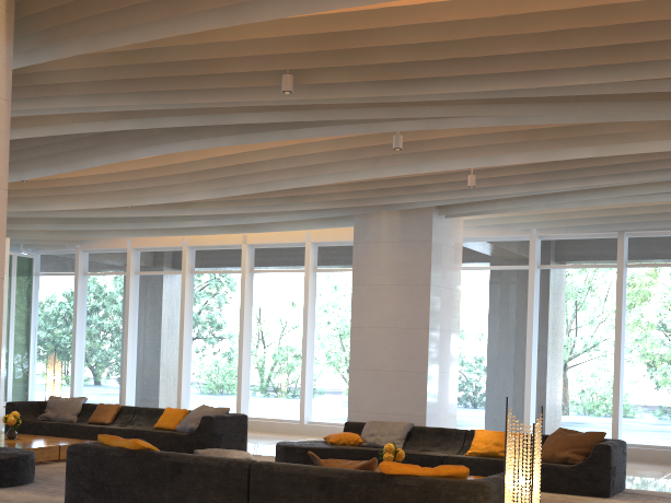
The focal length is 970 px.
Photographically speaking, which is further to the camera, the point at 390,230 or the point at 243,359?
the point at 243,359

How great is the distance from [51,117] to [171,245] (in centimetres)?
957

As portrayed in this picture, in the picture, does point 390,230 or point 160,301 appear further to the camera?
point 160,301

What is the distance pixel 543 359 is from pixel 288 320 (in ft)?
15.8

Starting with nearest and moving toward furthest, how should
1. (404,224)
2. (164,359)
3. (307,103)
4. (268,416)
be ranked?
(307,103) → (404,224) → (268,416) → (164,359)

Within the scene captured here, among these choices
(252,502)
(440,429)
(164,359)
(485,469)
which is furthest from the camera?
(164,359)

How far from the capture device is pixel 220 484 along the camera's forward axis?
24.1 feet

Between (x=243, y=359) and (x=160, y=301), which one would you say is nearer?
(x=243, y=359)

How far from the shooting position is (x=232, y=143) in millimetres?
9865

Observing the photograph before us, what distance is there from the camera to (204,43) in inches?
306

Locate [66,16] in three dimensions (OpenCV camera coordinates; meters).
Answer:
(-1.87, -1.62, 6.88)

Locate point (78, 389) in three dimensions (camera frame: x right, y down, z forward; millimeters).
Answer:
(-5375, 2882, 19964)

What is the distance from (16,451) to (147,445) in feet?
8.64

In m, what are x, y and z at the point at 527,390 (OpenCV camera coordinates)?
(3.07, 2.24, 15.50)

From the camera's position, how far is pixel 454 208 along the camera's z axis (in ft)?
45.5

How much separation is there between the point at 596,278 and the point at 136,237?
9.09m

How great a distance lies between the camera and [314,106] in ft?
28.6

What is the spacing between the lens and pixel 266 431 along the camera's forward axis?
17631mm

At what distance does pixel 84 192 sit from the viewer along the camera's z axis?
14283mm

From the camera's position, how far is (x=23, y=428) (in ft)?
46.0

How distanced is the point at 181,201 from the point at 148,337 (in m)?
6.55

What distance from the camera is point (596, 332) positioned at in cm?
1534

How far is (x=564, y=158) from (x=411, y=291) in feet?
14.3
